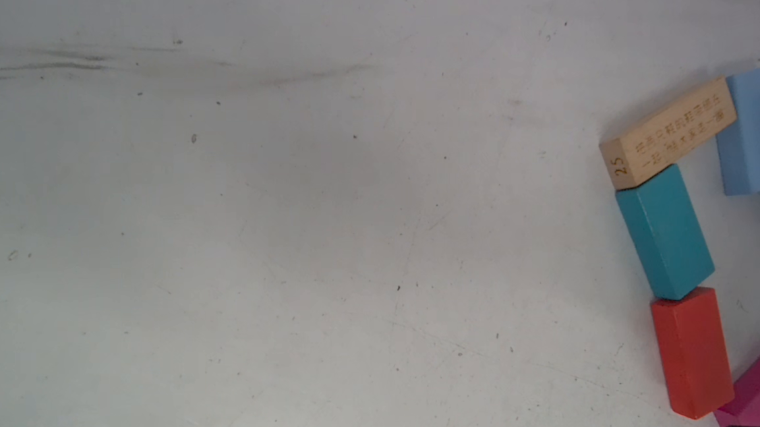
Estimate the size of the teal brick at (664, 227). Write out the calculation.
True span ≈ 5.9 cm
Edge pixels: (647, 181), (689, 292)
Span in pixels = √((689 − 647)² + (292 − 181)²) = 119 px
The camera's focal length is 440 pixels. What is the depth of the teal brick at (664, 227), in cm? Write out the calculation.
Depth = focal length × true span ÷ span in pixels = 440 × 5.9 ÷ 119 = 21.8 cm
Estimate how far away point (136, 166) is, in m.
0.168
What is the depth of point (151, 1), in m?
0.167
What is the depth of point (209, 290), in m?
0.178
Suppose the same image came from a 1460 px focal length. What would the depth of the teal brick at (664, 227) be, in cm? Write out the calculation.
Depth = focal length × true span ÷ span in pixels = 1460 × 5.9 ÷ 119 = 72.4 cm
